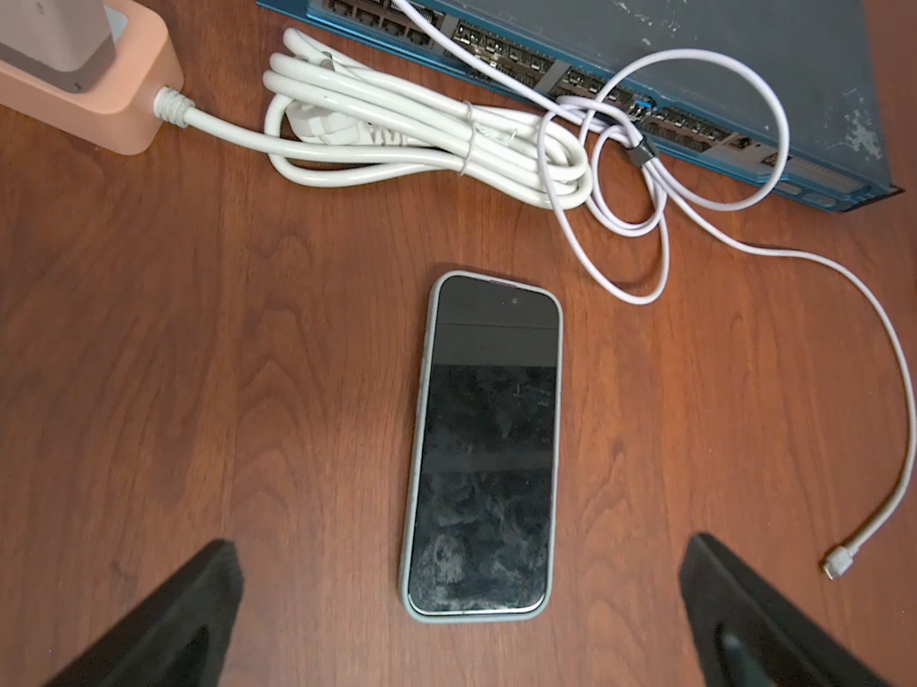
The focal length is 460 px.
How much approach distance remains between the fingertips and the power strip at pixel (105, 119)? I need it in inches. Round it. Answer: 5 inches.
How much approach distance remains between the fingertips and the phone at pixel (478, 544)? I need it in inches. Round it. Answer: 3 inches.
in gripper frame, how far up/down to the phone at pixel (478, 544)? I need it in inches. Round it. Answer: 4 inches down.
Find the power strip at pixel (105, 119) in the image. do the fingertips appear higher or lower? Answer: Lower.
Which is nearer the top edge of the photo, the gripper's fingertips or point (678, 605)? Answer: The gripper's fingertips.
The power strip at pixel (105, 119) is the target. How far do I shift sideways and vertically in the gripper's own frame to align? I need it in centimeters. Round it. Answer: 14 centimeters to the left, 6 centimeters up.
